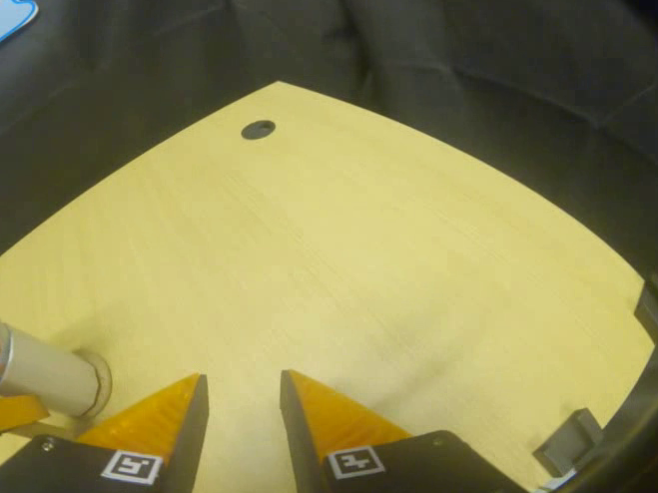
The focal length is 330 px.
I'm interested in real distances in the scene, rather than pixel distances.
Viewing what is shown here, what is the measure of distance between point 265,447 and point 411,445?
17.1 cm

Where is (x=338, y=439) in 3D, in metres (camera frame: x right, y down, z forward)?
(0.009, 0.073, 0.090)

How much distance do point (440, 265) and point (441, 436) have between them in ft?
0.69

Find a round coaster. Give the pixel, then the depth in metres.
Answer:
(103, 387), 0.224 metres

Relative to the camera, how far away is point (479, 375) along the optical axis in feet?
0.69

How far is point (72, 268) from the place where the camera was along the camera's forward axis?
0.33 meters

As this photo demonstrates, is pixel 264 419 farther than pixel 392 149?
No

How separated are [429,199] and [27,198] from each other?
0.67 meters

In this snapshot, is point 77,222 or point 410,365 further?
point 77,222

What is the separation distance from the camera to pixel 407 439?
0.08 m

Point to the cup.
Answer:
(45, 375)

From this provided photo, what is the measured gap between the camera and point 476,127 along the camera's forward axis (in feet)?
1.75

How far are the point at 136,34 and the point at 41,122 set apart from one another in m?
0.25

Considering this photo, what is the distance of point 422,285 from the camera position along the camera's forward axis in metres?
0.27

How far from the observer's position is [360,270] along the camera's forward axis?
0.932 feet

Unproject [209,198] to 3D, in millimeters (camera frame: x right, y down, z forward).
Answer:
(-148, -69, 375)

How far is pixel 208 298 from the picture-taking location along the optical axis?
28.4cm

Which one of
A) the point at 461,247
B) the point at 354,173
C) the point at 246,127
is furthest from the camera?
the point at 246,127

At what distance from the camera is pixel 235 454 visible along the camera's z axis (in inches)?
7.53
